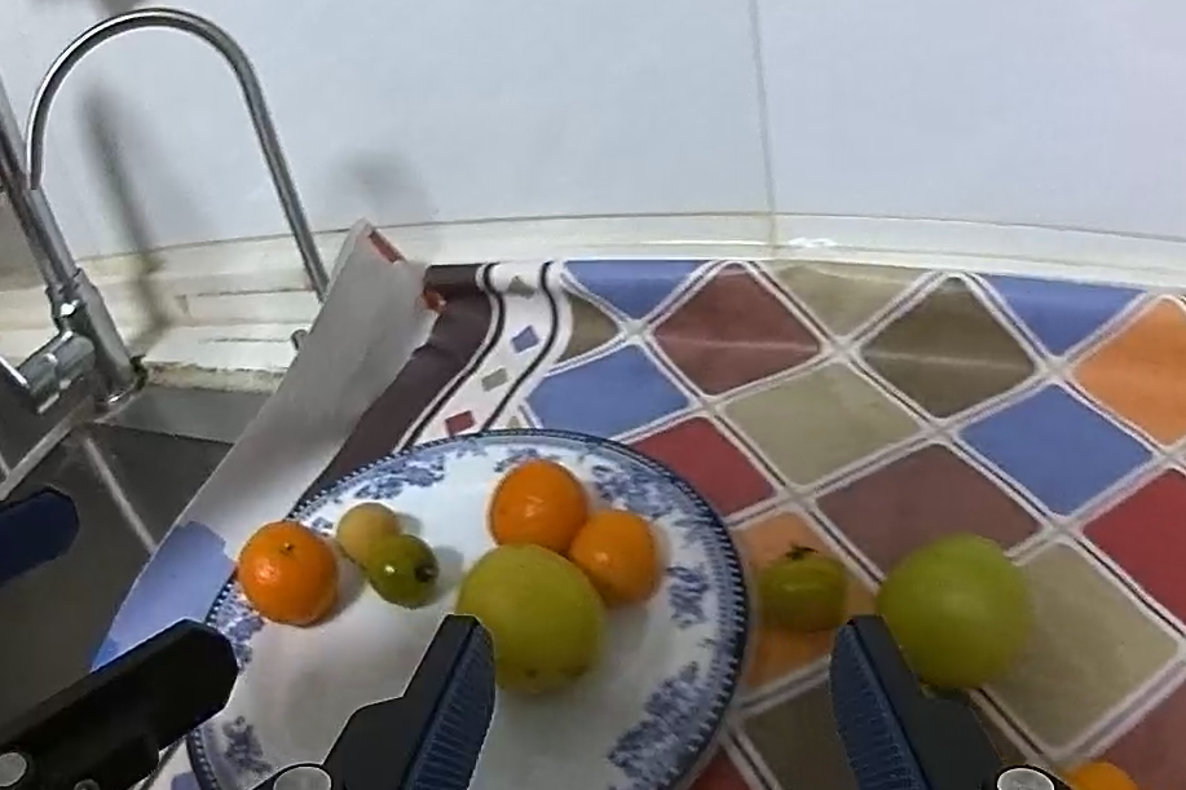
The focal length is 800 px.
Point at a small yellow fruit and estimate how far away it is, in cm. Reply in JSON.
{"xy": [366, 530], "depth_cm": 31.2}
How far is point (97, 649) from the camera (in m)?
0.329
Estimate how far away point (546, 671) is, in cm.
24.1
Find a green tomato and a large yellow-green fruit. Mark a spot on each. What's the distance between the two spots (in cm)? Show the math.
Green tomato: pixel (805, 587), depth ≈ 26.2 cm
Large yellow-green fruit: pixel (530, 618), depth ≈ 24.1 cm
Difference in the image plane ≈ 8.9 cm
Depth difference = 26.2 - 24.1 = 2.1 cm
Distance = √(difference in the image plane² + depth difference²) = √(8.9² + 2.1²) = 9.1 cm
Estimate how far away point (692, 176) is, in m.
0.405
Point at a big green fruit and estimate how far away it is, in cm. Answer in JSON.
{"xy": [955, 608], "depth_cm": 22.2}
